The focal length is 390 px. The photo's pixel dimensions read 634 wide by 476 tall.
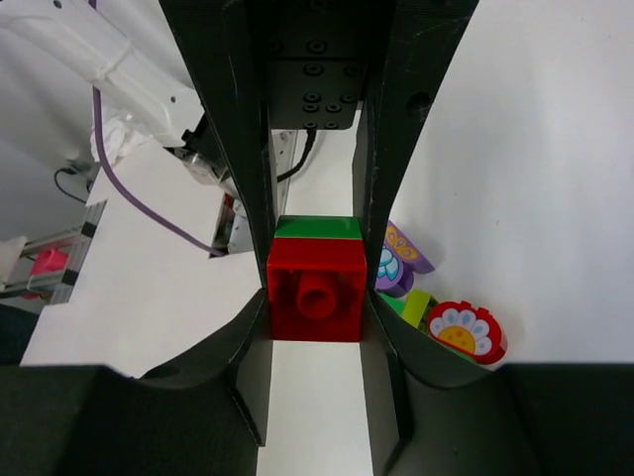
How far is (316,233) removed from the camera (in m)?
0.142

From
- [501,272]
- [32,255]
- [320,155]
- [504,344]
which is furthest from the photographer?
[32,255]

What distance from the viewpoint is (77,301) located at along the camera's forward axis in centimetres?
74.4

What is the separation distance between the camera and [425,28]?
104mm

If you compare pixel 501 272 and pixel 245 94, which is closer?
pixel 245 94

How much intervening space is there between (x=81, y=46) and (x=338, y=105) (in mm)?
314

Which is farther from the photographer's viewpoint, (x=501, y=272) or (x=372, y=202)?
(x=501, y=272)

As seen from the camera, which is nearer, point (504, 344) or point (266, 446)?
point (504, 344)

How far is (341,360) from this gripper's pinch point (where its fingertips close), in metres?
0.280

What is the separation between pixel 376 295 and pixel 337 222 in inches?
1.28

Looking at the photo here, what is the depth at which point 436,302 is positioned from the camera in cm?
36.6

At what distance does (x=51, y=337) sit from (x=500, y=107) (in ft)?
2.811

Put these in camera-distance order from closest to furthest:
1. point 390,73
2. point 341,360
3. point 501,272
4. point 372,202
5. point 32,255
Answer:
point 390,73, point 372,202, point 501,272, point 341,360, point 32,255

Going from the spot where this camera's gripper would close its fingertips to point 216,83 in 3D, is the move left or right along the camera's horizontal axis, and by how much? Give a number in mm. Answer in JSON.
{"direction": "left", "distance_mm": 28}

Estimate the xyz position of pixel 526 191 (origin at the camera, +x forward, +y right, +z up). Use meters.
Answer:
(0.380, 0.199, 0.050)

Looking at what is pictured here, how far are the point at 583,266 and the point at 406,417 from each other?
1.086 feet

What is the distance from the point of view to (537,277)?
34.3 centimetres

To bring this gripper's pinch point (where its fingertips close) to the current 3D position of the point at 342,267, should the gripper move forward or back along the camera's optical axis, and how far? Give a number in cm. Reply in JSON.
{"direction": "back", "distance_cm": 2.5}

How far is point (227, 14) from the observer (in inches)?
3.89

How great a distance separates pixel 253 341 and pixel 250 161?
61 mm

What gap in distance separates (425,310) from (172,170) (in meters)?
0.603

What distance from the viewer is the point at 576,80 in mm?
402

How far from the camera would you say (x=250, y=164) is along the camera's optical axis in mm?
129

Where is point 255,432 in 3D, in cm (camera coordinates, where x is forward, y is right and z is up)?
(9.8, -1.7, -4.8)

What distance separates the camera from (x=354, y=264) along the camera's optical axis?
0.125 meters

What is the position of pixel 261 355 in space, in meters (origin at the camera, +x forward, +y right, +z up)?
(0.107, -0.017, -0.031)

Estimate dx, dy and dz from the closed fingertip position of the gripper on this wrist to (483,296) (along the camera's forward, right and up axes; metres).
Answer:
(0.211, 0.151, -0.028)
